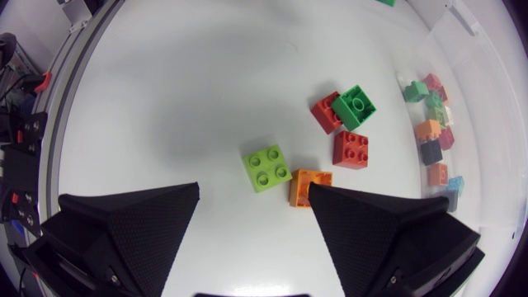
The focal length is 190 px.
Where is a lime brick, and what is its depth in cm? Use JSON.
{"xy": [265, 163], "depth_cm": 15.2}
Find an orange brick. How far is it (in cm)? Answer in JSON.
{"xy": [305, 176], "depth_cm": 15.0}
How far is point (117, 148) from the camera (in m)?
0.159
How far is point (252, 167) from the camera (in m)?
0.149
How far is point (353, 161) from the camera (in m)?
0.159
